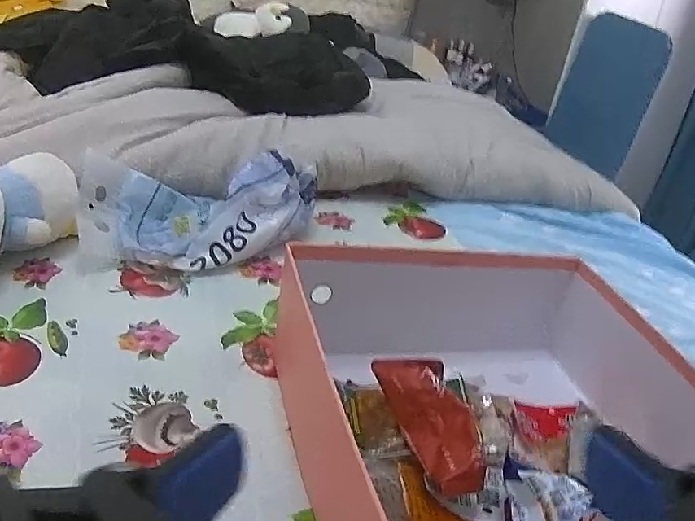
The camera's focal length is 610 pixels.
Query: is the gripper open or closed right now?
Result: open, fingers wide apart
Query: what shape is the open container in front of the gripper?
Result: rectangular, with raised sides
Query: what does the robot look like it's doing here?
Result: It looks like it's putting small packets into the box or taking them out.
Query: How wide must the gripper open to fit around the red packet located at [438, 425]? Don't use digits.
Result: five centimetres
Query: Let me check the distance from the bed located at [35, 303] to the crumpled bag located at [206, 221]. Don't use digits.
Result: twenty-one centimetres
